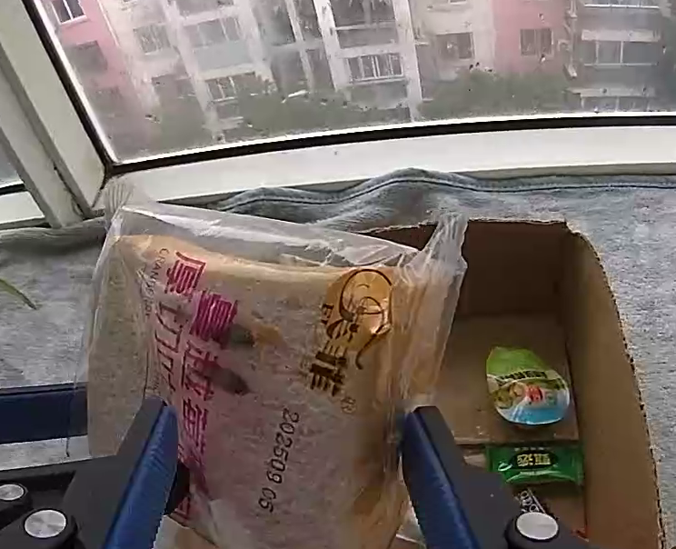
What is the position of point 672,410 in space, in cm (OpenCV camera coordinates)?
(17.4, 6.9, 24.6)

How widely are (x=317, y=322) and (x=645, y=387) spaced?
9.24 inches

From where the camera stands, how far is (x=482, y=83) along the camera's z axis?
377 millimetres

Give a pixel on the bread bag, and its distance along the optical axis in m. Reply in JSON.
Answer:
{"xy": [263, 420], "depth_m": 0.107}

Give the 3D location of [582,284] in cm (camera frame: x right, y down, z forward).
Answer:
(12.0, 0.5, 25.6)

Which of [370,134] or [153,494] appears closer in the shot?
[153,494]

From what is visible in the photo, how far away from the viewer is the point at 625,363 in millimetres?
206

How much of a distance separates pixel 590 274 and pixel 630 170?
0.163 meters

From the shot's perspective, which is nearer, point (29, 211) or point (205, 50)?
point (205, 50)

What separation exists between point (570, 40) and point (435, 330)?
32.8 cm

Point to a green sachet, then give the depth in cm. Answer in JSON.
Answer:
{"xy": [535, 463], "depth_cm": 23.9}

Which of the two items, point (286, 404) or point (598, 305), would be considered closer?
point (286, 404)

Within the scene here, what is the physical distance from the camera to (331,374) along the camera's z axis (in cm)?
10.0

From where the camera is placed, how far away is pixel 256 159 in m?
0.426

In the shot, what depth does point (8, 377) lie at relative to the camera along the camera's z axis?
1.124 feet

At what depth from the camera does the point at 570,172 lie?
0.370 m

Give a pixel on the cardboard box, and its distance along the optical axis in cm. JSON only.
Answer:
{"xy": [626, 393], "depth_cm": 20.2}

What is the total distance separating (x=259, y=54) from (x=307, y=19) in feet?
0.149

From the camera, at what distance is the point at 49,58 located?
1.206 feet

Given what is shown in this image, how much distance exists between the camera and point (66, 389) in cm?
16.3

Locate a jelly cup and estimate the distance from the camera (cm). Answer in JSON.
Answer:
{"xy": [528, 388], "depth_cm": 24.3}
